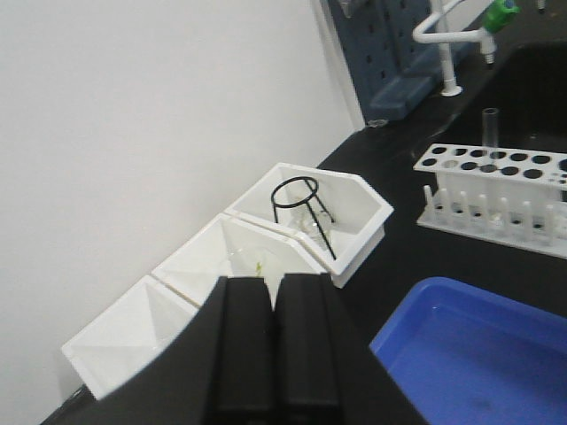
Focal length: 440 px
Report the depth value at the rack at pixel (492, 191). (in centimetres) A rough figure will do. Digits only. 62
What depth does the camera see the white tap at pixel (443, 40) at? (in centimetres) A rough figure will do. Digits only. 83
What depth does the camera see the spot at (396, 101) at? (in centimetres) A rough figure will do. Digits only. 99
